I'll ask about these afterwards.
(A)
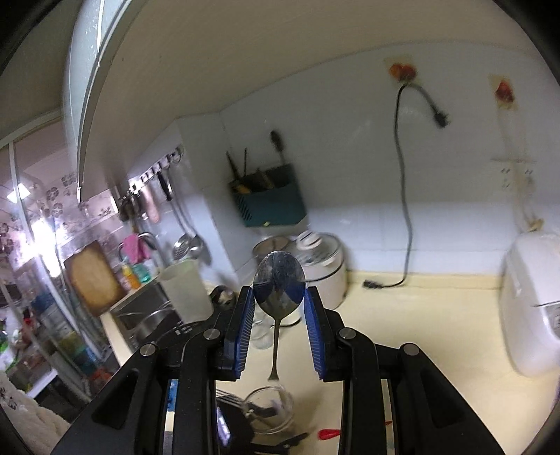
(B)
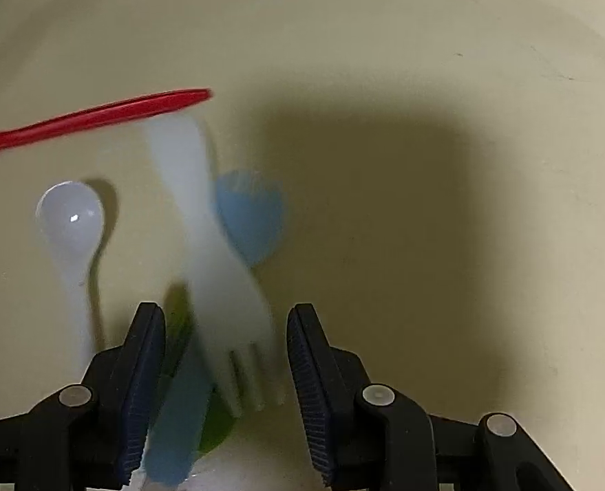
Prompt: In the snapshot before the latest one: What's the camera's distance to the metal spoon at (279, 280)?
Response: 12.4 cm

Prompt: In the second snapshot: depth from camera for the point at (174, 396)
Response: 12.8 cm

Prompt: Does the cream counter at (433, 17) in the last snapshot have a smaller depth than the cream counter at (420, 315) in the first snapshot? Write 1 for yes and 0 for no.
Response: 1

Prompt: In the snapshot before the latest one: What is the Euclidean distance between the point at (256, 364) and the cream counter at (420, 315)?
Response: 45.5 cm

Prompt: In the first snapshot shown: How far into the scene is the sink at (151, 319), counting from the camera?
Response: 79.3 cm

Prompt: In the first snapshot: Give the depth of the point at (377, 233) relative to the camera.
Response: 56.7 cm

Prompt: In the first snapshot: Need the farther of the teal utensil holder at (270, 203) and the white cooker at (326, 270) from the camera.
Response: the teal utensil holder

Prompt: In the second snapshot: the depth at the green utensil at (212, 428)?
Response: 12.7 cm

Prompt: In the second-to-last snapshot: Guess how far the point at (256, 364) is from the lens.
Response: 49.4 cm

